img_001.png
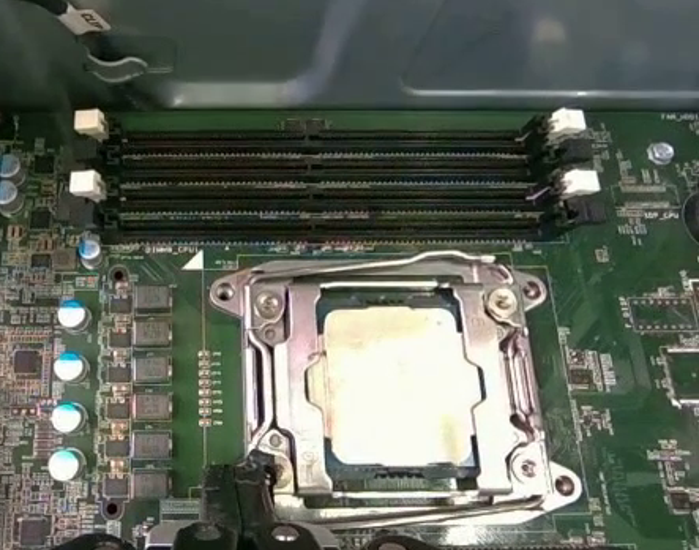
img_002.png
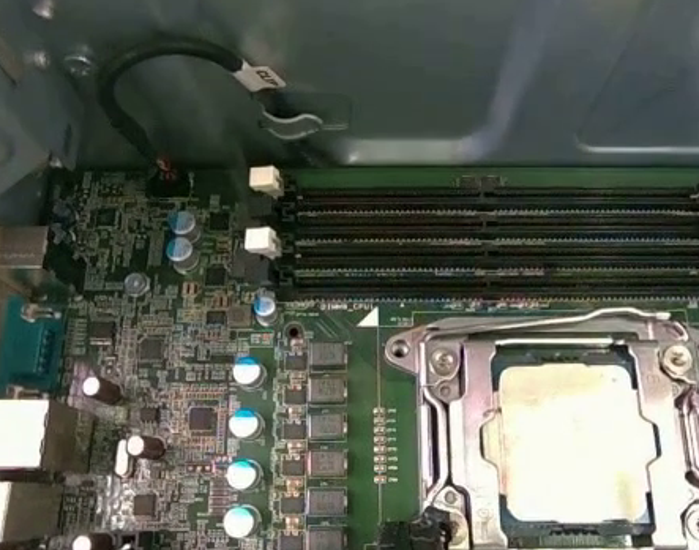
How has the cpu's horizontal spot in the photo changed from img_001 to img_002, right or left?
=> Right.
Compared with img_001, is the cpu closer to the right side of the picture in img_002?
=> Yes.
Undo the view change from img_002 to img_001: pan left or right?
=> Left.
